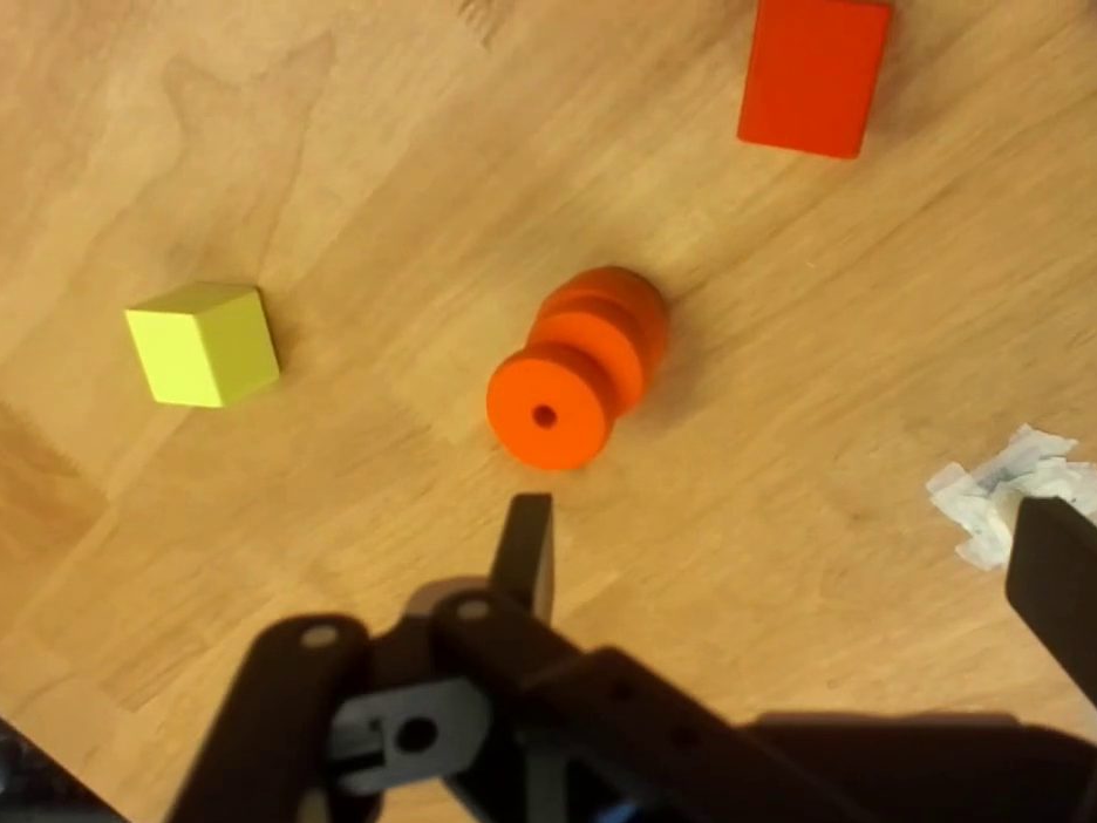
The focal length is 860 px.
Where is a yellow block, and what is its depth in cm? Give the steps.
Location: (202, 348)
Edge pixels: (185, 286), (226, 405)
Span in the image = √((226 − 185)² + (405 − 286)²) = 126 px
Real span ≈ 4.3 cm
Depth = focal length × real span / span in the image = 860 × 4.3 / 126 = 29.3 cm
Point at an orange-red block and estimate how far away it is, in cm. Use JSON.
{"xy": [815, 81], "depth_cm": 18.8}
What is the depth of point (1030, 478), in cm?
25.3
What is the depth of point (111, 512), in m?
0.38
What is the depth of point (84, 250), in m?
0.31
